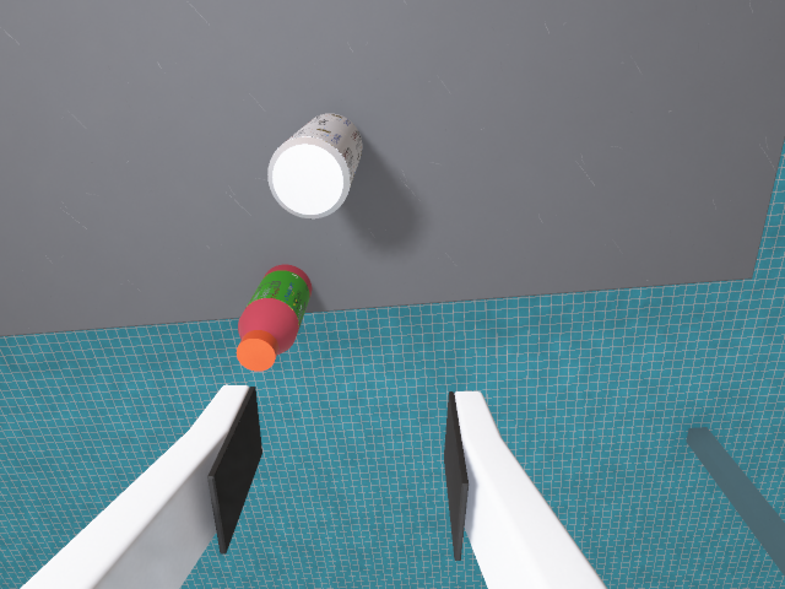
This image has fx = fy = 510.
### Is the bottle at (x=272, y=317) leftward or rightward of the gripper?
Left

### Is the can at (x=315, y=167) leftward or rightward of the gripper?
Left

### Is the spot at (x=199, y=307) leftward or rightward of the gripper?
Left

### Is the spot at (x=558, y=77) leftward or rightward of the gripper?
Right

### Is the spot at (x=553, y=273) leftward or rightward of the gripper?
Right

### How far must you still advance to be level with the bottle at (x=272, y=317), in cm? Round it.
27 centimeters

